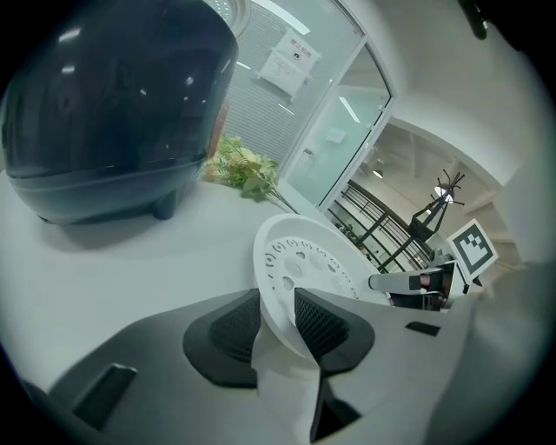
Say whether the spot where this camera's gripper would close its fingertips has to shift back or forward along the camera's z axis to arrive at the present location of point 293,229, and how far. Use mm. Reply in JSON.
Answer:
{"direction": "forward", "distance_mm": 87}

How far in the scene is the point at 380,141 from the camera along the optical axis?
3.155 m

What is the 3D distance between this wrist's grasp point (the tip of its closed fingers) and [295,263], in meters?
0.063

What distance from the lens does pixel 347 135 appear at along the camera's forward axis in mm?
1419

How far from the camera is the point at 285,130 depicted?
96.6cm

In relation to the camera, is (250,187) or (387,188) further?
(387,188)

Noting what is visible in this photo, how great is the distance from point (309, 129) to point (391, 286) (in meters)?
1.292

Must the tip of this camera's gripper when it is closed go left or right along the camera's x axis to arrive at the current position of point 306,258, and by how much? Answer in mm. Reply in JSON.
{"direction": "right", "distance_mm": 35}

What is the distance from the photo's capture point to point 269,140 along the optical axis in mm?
979

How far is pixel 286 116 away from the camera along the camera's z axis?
0.873 metres

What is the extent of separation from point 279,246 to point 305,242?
54mm

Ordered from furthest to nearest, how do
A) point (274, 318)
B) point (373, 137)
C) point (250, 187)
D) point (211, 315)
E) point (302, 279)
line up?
1. point (373, 137)
2. point (250, 187)
3. point (302, 279)
4. point (274, 318)
5. point (211, 315)

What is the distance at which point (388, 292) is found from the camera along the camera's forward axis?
13.9cm

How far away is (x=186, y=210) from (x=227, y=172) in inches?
5.02

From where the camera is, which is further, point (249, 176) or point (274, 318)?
point (249, 176)

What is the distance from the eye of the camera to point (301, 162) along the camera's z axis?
2152 millimetres

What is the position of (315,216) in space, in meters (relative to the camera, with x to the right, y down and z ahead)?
(0.117, -0.022, 0.386)

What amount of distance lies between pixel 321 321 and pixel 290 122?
1.249 m

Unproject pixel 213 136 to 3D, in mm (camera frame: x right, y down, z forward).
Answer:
(-76, -106, 132)

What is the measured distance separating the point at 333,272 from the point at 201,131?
10.01 inches

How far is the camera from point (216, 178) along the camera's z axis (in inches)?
10.14

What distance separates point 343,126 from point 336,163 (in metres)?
0.524

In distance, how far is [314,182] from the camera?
1.986 m

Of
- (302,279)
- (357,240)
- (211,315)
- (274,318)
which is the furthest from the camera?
(357,240)

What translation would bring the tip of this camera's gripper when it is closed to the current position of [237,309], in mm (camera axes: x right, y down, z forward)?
(-33, 2, -35)

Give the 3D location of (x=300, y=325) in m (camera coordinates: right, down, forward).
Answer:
(0.019, 0.084, 0.092)

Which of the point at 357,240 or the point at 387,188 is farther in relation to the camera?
the point at 387,188
